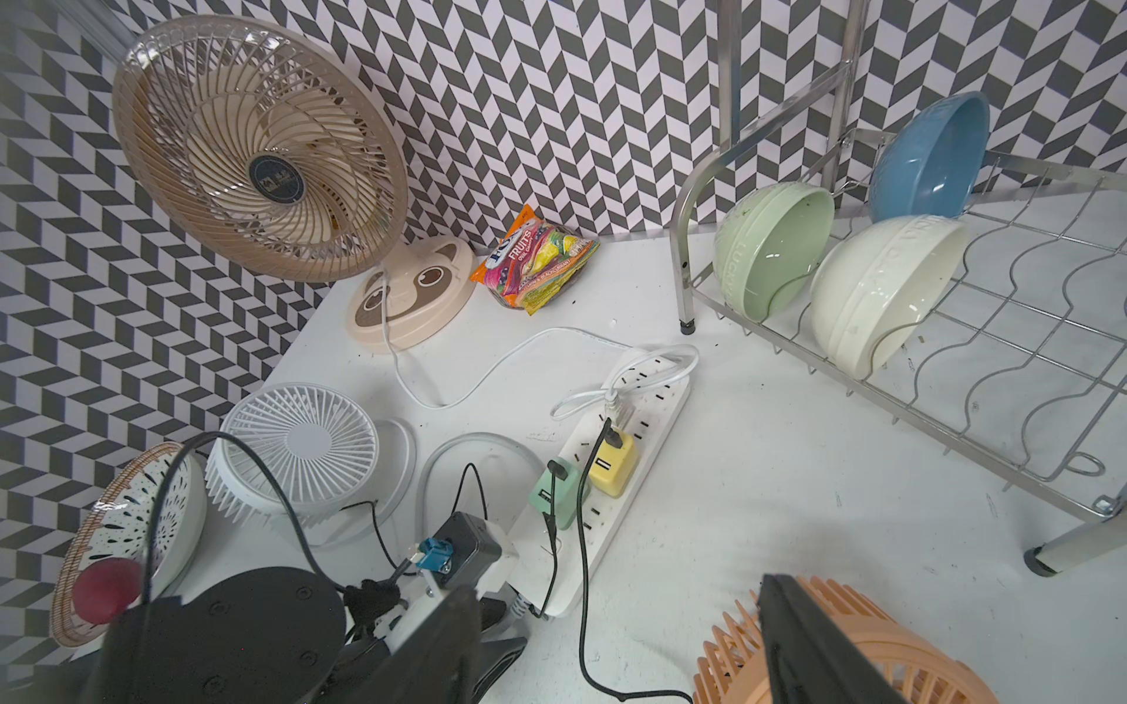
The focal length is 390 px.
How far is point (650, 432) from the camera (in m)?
0.36
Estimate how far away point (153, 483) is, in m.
0.52
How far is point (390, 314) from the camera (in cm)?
55.7
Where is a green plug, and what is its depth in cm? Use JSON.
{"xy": [563, 493], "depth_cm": 33.9}
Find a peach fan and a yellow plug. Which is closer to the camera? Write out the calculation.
Peach fan: pixel (925, 664), depth ≈ 17.8 cm
Yellow plug: pixel (612, 467), depth ≈ 32.7 cm
Comparison: 17.8 < 32.7
Closer to the camera: peach fan
